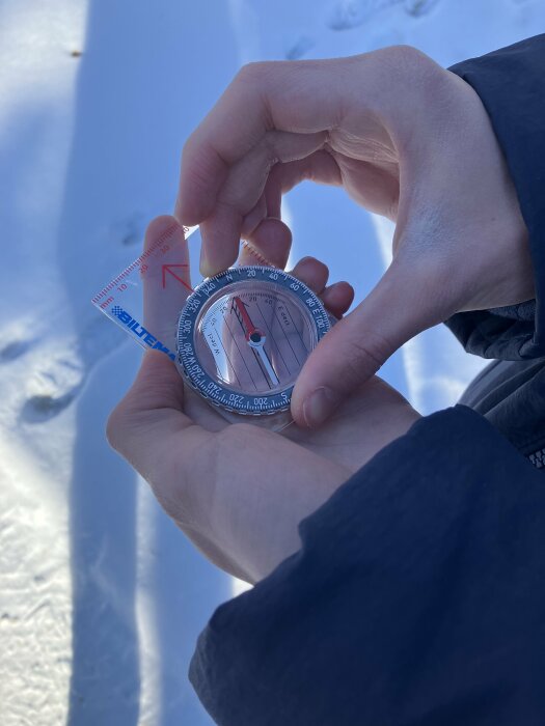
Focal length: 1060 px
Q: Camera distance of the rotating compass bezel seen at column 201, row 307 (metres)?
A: 0.366 metres
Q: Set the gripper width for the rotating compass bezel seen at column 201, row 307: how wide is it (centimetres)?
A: 5.1 centimetres
